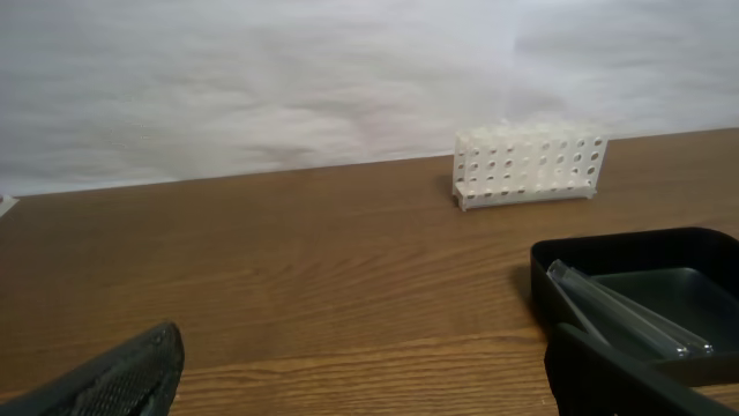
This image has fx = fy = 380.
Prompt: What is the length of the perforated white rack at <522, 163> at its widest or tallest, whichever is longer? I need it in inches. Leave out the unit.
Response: 7.2

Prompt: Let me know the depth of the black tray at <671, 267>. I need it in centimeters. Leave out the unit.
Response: 36.3

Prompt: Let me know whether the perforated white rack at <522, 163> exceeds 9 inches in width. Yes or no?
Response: no

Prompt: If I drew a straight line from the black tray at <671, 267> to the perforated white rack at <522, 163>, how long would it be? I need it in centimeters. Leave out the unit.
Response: 18.4

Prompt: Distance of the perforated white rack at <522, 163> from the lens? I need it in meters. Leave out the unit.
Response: 0.464

